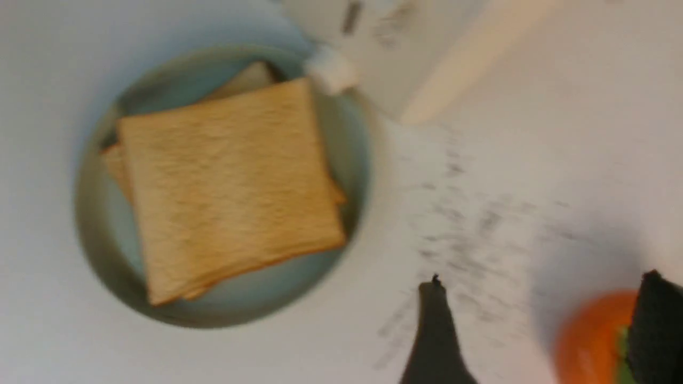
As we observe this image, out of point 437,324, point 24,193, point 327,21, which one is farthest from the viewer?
point 24,193

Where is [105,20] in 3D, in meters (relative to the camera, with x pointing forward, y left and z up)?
(0.356, 0.180, 0.132)

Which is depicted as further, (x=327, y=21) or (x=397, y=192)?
(x=397, y=192)

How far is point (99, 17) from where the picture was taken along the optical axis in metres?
0.356

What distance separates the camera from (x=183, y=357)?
31.8 cm

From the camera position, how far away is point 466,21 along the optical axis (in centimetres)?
19.5

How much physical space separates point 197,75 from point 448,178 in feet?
0.631

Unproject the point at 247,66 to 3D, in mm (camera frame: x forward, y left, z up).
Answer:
(338, 73, 94)

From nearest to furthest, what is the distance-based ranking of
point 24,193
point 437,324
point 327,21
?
point 437,324 < point 327,21 < point 24,193

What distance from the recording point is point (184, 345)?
1.048 ft

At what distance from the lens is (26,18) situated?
355 millimetres

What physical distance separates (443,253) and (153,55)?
25.1 cm

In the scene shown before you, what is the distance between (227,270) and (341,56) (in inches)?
5.89

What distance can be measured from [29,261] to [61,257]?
0.069 feet

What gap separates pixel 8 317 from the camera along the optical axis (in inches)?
12.47

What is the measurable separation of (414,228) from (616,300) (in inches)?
5.53

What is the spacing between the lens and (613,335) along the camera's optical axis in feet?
0.962

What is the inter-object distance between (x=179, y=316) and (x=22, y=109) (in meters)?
0.187

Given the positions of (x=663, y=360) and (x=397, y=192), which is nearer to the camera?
(x=663, y=360)

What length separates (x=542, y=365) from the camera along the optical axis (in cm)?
33.0

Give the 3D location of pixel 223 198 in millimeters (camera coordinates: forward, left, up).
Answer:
(300, 79, 2)

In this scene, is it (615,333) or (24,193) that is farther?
(24,193)

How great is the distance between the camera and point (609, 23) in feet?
1.195
